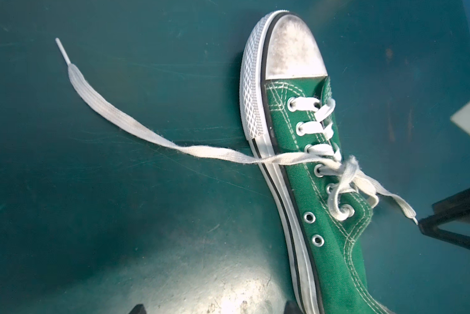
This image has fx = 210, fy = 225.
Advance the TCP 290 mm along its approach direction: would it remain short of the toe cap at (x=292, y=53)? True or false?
false

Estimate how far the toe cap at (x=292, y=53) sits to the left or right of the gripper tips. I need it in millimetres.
right 61 mm

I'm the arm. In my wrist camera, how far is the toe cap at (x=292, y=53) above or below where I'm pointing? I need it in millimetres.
up 99 mm

